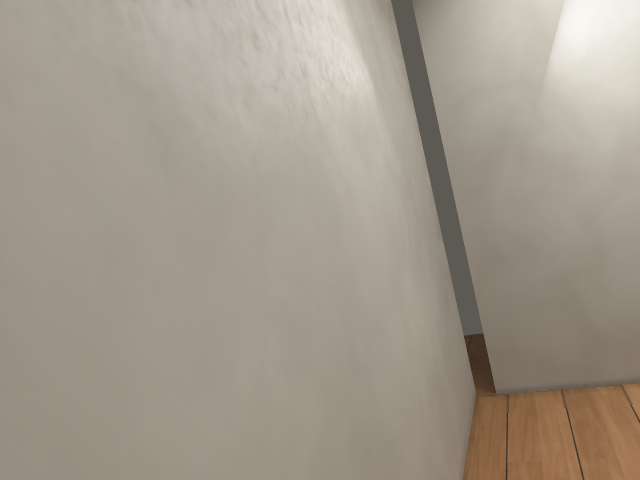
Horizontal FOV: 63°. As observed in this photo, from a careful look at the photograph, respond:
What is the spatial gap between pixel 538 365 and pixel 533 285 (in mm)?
378

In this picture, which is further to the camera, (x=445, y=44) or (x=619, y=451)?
(x=445, y=44)

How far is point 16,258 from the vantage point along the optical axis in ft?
1.335

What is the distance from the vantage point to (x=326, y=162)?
114.8cm

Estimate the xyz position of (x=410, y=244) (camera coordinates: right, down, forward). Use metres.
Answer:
(0.314, 0.016, 1.816)

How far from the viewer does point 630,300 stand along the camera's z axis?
2.273 m

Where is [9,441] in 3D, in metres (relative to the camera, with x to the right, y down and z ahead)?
(-0.221, 0.144, 0.374)

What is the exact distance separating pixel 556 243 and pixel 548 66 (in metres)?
0.775

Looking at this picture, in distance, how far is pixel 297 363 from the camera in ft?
2.704

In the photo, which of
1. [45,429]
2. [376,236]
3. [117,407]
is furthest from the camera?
[376,236]

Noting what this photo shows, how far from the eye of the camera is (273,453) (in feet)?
2.312

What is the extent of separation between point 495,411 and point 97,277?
223.2 centimetres

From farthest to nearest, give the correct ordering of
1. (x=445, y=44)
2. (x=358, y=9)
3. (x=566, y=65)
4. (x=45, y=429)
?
(x=445, y=44), (x=566, y=65), (x=358, y=9), (x=45, y=429)

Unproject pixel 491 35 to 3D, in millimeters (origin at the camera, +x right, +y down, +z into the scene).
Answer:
(764, -912, 2336)

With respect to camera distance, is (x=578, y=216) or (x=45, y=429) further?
(x=578, y=216)

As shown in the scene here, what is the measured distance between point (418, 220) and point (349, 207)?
869mm

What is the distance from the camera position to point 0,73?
42.6cm

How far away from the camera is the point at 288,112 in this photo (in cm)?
99.7

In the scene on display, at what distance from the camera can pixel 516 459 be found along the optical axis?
6.271 feet

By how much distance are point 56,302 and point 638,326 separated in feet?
8.071

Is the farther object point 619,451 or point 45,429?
point 619,451

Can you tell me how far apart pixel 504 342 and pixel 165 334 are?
2217 mm

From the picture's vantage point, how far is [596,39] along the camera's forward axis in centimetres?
220.1
